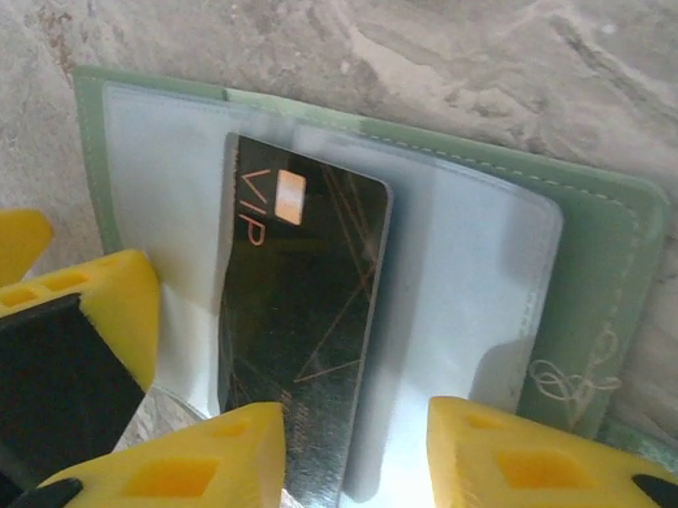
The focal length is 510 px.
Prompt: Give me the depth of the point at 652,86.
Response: 7.5 centimetres

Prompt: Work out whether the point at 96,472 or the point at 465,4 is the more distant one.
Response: the point at 465,4

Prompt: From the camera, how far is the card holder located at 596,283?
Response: 8.5 centimetres

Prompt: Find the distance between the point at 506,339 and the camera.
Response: 9.5 centimetres

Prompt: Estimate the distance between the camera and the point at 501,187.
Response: 9.0 centimetres

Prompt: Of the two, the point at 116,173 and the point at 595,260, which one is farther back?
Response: the point at 116,173

